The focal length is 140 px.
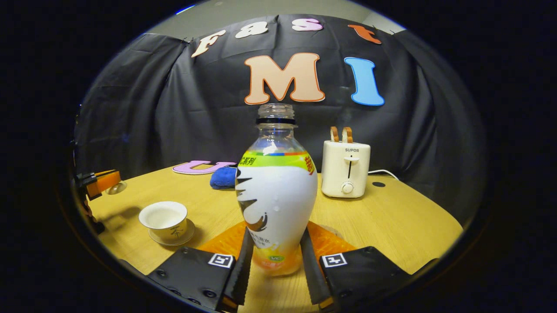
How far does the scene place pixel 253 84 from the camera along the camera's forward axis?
1.939 ft

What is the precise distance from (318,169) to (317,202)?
328mm

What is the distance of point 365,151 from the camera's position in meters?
0.326

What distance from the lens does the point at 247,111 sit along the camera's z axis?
26.57 inches

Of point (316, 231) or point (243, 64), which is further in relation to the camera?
point (243, 64)

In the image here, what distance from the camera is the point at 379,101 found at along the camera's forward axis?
0.482 meters

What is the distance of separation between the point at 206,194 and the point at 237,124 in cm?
47.8

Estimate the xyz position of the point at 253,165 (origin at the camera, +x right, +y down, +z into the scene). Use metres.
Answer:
(-0.015, 0.003, 0.081)

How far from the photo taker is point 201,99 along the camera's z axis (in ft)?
2.408

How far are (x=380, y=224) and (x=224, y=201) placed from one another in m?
0.397

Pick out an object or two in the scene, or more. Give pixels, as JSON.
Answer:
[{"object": "open teacup", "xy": [164, 220]}, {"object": "wooden tabletop", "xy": [391, 217]}, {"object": "upright water bottle", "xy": [276, 191]}]

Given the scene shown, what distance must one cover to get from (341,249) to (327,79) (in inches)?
27.59

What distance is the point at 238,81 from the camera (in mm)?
630

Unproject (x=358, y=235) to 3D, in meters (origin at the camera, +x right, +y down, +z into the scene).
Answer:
(0.152, 0.162, 0.198)

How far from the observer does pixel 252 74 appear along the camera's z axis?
0.574m

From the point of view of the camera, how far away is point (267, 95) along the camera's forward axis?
601 millimetres

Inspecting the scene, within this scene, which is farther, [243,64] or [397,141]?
[243,64]

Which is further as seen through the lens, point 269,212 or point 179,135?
point 179,135
